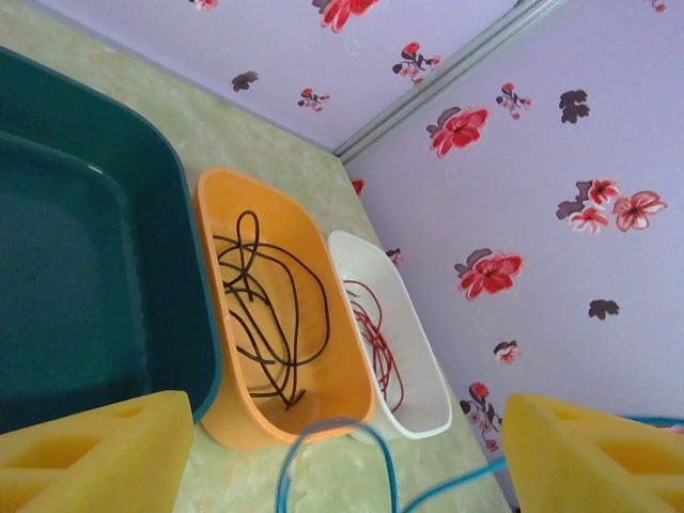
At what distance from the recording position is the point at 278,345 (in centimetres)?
40.9

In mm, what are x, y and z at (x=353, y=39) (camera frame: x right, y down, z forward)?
(17, -330, 635)

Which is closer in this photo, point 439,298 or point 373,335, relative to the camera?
point 373,335

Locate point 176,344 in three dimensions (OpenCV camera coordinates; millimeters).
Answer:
(-111, 59, 280)

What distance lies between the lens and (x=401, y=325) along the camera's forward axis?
56.0cm

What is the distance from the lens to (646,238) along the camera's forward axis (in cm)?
63.4

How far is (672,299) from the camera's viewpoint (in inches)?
24.14

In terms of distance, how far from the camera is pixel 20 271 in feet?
0.842

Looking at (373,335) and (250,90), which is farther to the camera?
(250,90)

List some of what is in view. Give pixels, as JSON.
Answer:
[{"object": "black cable", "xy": [271, 310]}]

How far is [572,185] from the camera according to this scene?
68.8cm

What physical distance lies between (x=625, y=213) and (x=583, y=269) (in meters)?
0.107

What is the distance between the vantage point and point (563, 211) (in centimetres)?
69.3

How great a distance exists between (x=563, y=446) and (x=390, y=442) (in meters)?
0.447

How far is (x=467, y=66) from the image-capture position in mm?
766

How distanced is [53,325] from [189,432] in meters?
0.215

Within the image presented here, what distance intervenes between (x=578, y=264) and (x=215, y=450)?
24.38 inches

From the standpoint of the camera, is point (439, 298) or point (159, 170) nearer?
point (159, 170)
